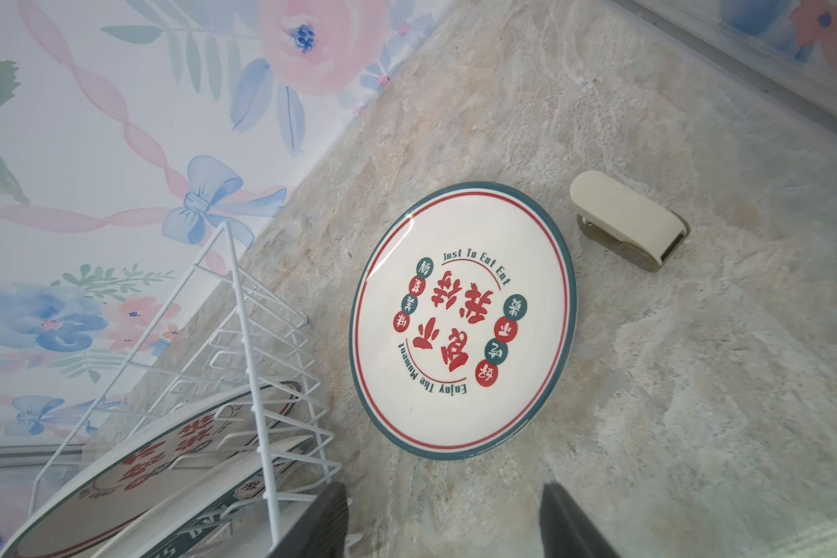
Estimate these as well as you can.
Input: The lettered white plate located at (x=464, y=320) within 20 inches of the fingers' ends? True or false?
Output: true
